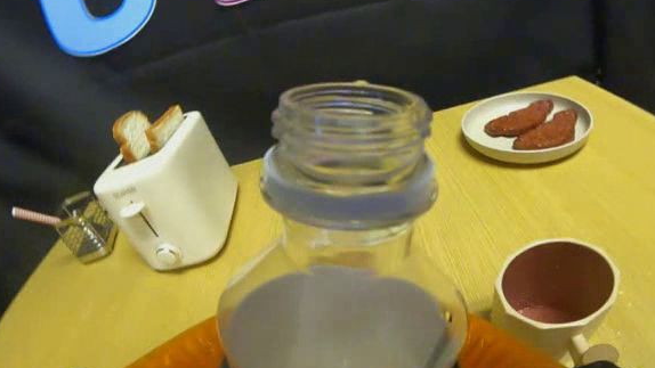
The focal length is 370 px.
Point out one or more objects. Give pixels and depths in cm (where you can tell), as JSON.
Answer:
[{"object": "white plate", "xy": [526, 128], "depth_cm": 48.3}, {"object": "small wire basket", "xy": [87, 227]}, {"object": "orange coaster", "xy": [172, 365], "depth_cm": 9.4}, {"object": "clear glass bottle", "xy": [342, 276]}, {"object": "white toaster", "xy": [170, 205], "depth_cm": 39.9}, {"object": "cream cup", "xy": [555, 294], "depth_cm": 23.1}]

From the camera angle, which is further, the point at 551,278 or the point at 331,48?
the point at 331,48

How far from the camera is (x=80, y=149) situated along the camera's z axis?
0.726m

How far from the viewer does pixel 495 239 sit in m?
0.343

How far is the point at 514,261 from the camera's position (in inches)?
8.02

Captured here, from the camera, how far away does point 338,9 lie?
0.654m

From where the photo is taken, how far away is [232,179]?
1.856ft

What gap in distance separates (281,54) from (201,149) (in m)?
0.325

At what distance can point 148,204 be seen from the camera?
0.391m

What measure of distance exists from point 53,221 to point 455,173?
0.621m

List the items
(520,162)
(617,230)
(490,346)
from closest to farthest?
(490,346)
(617,230)
(520,162)

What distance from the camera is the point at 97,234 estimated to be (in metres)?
0.519

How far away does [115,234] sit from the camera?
57.8 cm

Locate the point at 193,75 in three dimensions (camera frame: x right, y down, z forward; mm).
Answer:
(-272, -244, 688)

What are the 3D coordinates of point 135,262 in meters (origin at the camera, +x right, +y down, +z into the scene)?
(-0.286, 0.140, 0.497)

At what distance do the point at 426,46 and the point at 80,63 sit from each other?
2.449ft

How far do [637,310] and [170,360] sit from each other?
309 mm

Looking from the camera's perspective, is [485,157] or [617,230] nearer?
[617,230]
